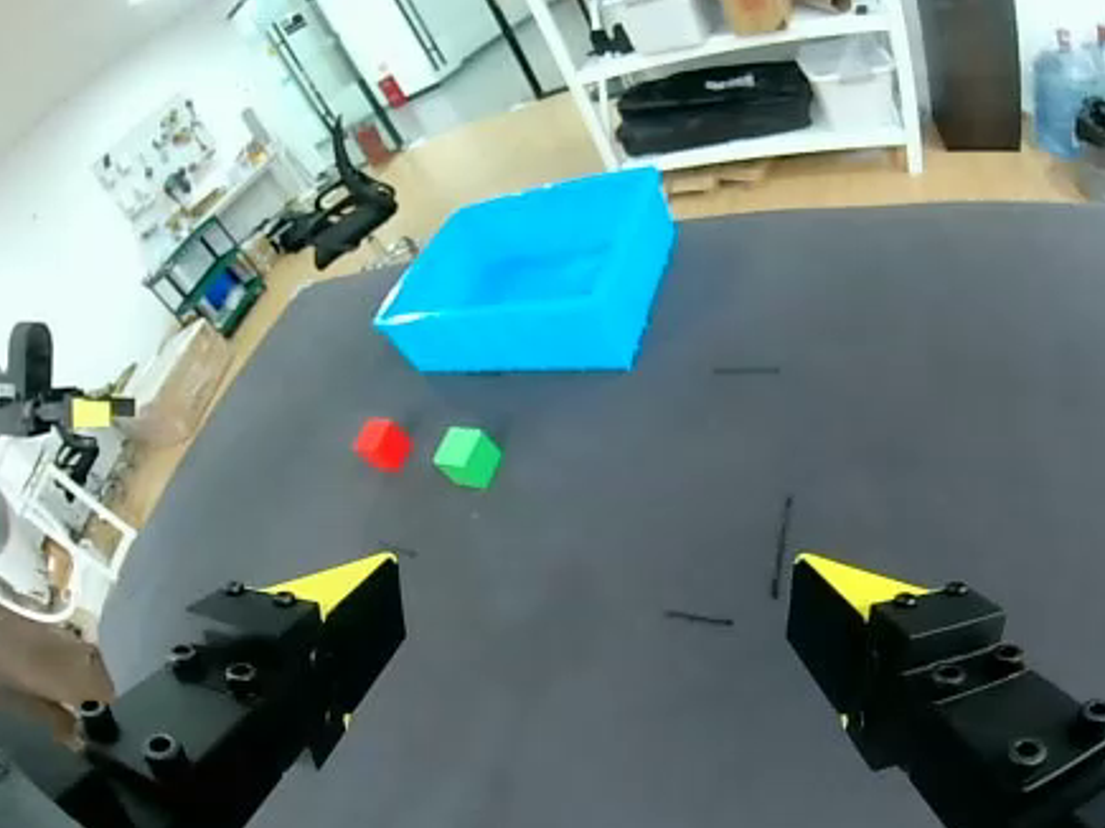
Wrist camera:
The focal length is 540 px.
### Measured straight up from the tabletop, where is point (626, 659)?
Approximately 0.0 centimeters

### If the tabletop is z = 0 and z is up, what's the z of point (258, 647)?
Approximately 21.9 centimeters

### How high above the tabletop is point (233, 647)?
Approximately 22.2 centimeters

